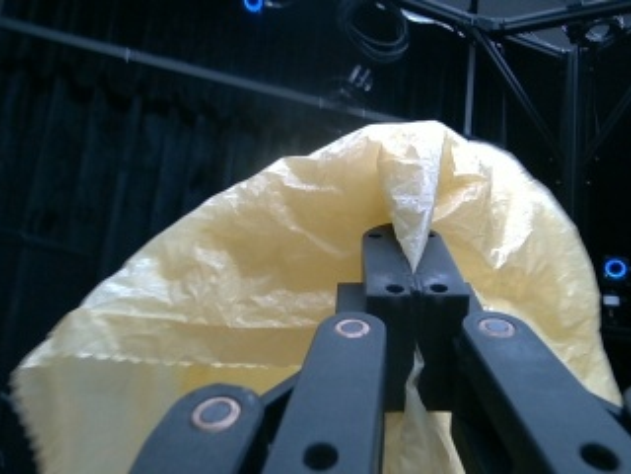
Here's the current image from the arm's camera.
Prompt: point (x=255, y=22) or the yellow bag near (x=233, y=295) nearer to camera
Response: the yellow bag near (x=233, y=295)

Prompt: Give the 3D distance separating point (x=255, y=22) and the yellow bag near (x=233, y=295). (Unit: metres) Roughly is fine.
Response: 2.4m

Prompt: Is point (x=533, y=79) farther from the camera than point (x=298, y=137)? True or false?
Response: false

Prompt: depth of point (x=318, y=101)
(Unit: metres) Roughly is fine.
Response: 2.2m

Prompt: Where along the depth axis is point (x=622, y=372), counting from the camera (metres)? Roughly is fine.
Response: 1.2m

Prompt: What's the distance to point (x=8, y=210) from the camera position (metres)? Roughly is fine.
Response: 1.9m

